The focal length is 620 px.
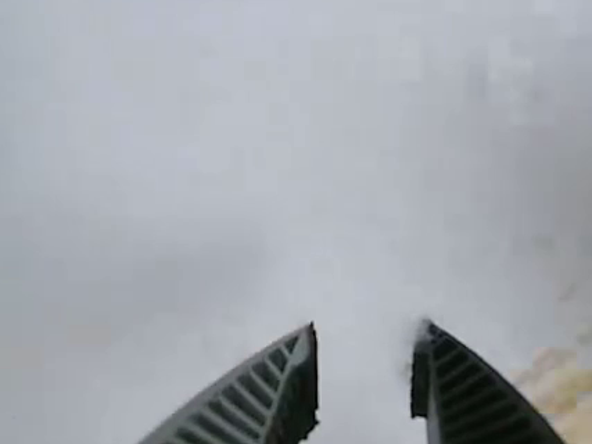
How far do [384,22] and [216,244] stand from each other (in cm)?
8.3

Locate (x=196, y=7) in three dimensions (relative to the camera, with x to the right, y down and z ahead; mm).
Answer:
(-28, -61, 183)

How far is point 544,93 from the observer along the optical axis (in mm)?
167

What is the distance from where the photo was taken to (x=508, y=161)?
0.568 feet

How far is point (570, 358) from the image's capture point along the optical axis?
0.182 metres

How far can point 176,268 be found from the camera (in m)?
0.202

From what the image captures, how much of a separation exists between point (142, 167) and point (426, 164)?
86 millimetres

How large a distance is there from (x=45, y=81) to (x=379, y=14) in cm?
10.1

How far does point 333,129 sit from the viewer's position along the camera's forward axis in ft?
0.597

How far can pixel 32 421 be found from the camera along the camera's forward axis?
0.227m

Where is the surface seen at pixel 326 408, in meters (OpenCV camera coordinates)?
(0.010, 0.061, 0.203)

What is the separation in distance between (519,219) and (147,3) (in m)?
0.123

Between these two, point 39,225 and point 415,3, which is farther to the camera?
point 39,225

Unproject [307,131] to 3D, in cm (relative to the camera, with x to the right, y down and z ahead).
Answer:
(0.3, -2.7, 18.4)

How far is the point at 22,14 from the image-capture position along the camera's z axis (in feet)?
0.634

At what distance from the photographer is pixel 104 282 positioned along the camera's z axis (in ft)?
0.684

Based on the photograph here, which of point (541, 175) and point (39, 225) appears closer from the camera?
point (541, 175)

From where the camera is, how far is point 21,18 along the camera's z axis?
0.194 meters
